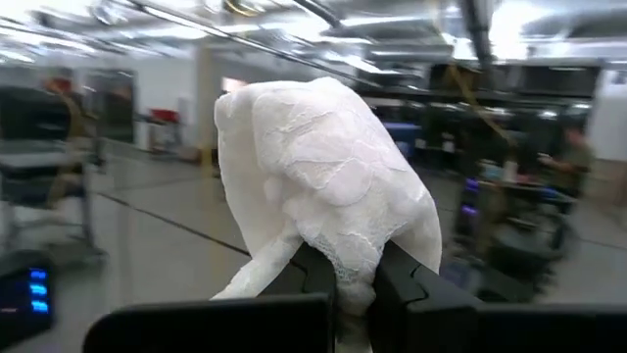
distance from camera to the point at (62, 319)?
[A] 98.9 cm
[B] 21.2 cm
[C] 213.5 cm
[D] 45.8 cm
[C]
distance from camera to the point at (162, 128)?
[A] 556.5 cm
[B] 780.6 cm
[A]
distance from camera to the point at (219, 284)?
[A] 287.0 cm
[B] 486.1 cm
[A]
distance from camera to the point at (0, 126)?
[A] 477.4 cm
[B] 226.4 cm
[B]
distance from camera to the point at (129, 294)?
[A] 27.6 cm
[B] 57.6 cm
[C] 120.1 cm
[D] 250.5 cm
[D]
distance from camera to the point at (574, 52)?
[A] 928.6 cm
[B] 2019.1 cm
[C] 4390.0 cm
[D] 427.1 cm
[D]
